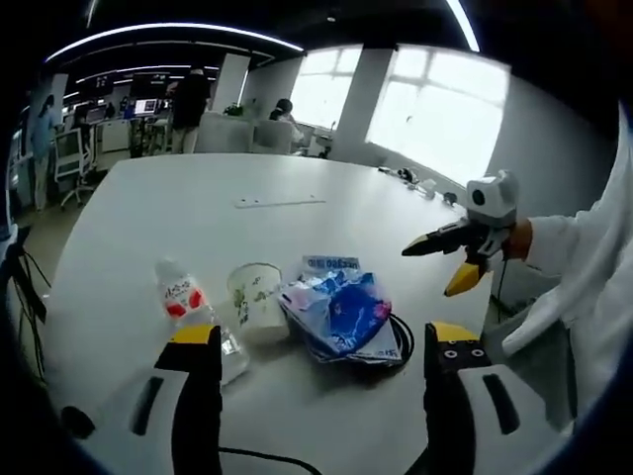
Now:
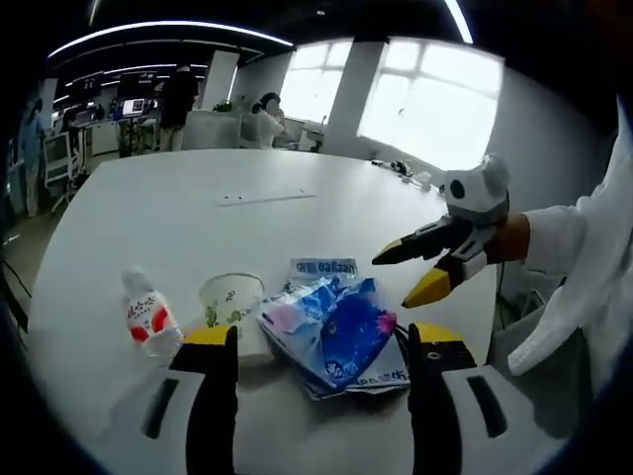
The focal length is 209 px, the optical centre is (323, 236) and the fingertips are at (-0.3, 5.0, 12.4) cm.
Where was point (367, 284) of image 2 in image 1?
[367, 277]
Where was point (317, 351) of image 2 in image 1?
[326, 323]
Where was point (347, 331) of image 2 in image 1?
[349, 312]
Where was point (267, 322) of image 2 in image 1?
[286, 301]
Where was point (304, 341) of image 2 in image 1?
[315, 315]
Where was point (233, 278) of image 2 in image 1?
[258, 267]
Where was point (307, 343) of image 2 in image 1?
[317, 317]
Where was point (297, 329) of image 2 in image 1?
[309, 307]
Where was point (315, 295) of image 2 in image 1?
[323, 284]
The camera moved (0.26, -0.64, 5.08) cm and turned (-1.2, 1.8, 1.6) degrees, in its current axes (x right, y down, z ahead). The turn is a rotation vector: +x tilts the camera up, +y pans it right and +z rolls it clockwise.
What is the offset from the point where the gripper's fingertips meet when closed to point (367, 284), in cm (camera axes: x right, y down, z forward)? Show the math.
Match in image 1: (367, 277)
Lens distortion: small
With the camera's turn undone = (367, 277) rotated by (1.2, -1.8, -1.6) degrees = (361, 271)
Disparity in y = 271 - 284 = -13 px
Pixels from centre = 271 - 236 = 35 px
Depth = (focal length · move down - pixels from centre · move ahead) / disparity = (209 · (-0.64) - 35 · 5.08) / (-13) = (-133.76 - 177.8) / (-13) = -311.56 / (-13) = 24.0 cm
Right of the camera ≈ 5.2 cm
Down from the camera ≈ 5.8 cm
From the fingertips = (right, down, depth) - fingertips = (5.2, 5.8, 24.0) - (-0.3, 5.0, 12.4) = (5.5, 0.8, 11.6) cm
Between the fingers? no
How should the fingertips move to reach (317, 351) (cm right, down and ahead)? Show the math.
Match in image 1: (326, 323)
Lens distortion: too large to triangulate
Depth by eye ≈ 13.9 cm
Right of the camera ≈ -0.4 cm
Down from the camera ≈ 8.7 cm
From the fingertips = (right, down, depth) - fingertips = (-0.4, 8.7, 13.9) - (-0.3, 5.0, 12.4) = (-0.1, 3.7, 1.5) cm
Between the fingers? no
